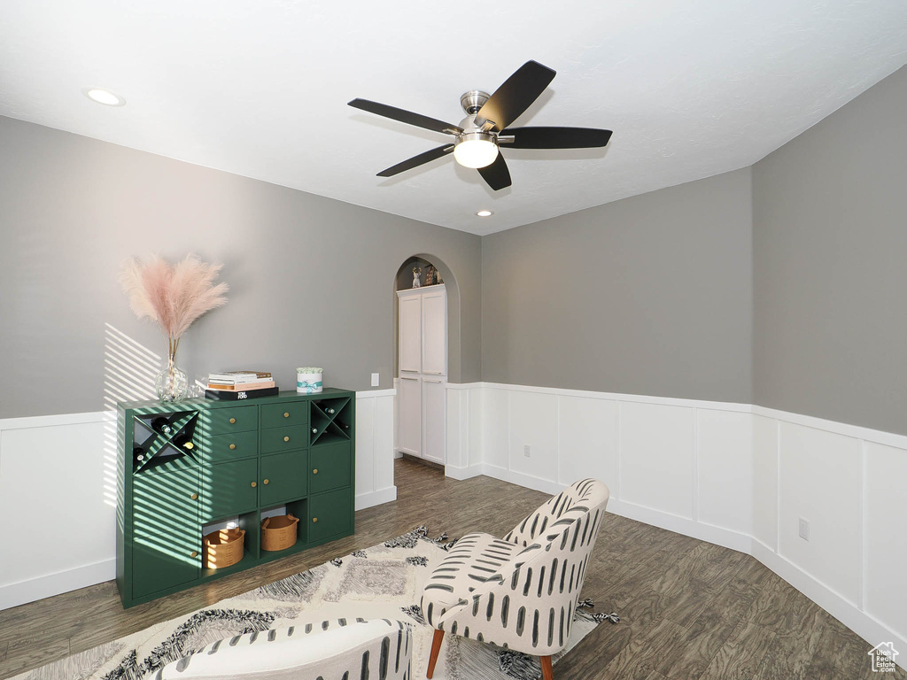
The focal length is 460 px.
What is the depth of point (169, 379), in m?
2.834
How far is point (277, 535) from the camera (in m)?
3.121
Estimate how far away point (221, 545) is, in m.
2.891
